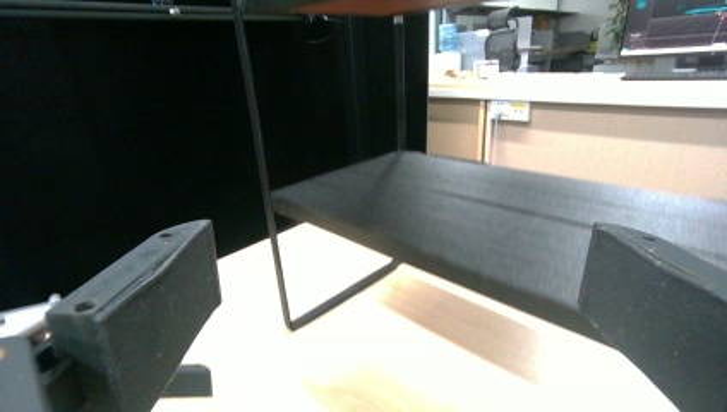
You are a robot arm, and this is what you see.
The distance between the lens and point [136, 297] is 0.064 m.
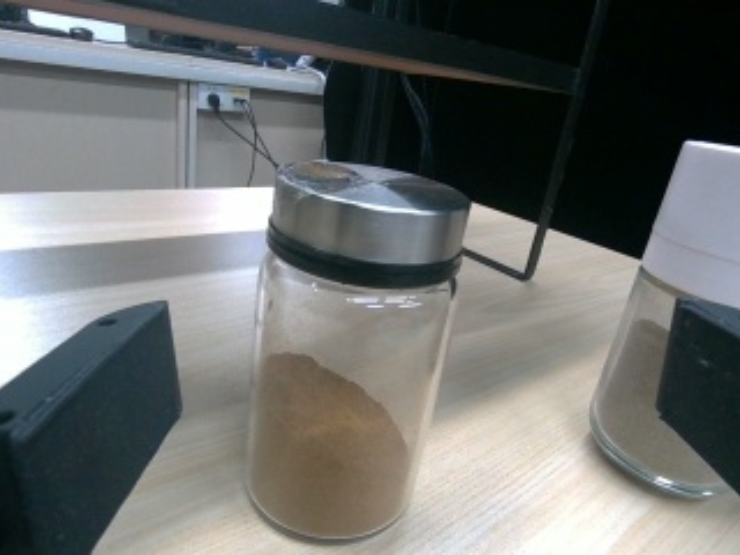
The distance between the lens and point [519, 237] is 0.623 m.
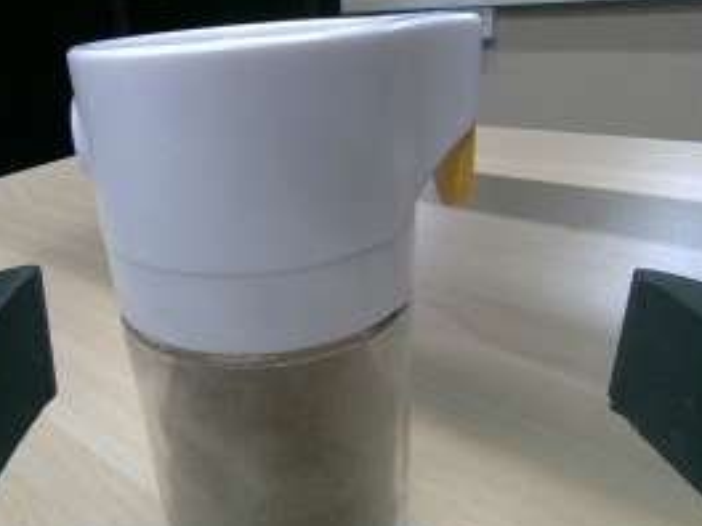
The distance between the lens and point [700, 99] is 1.483 m.
